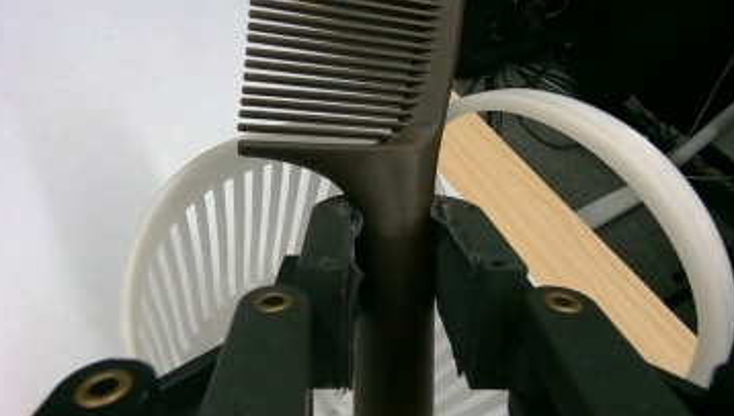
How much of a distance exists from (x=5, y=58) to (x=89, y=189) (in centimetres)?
10.6

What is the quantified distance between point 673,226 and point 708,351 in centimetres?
2.3

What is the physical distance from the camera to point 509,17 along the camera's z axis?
159.4 centimetres

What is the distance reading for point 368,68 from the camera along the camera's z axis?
0.288 ft

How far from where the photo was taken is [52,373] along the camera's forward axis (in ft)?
0.52

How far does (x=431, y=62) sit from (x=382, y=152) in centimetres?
2.1

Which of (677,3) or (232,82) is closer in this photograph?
(232,82)

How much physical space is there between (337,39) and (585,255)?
263mm

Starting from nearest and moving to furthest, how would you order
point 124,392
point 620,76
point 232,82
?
point 124,392 < point 232,82 < point 620,76

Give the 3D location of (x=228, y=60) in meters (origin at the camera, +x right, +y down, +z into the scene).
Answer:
(-0.091, -0.098, 0.291)

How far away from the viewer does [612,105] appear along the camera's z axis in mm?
1385

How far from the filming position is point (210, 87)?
27.1 cm

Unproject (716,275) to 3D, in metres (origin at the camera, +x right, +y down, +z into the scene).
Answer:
(0.058, 0.011, 0.075)

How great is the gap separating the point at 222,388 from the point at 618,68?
1.59 metres

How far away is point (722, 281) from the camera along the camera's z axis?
0.07 meters

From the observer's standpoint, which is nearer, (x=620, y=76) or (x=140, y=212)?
(x=140, y=212)

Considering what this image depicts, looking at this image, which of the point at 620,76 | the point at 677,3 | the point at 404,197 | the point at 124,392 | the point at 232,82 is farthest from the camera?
the point at 620,76

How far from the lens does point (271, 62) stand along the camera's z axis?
0.292ft

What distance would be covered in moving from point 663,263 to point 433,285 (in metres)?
1.43

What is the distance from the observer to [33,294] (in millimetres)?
173

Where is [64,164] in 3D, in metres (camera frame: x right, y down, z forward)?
(-0.147, -0.021, 0.211)

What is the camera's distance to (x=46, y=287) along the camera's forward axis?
0.576 feet

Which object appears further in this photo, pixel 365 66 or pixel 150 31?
pixel 150 31
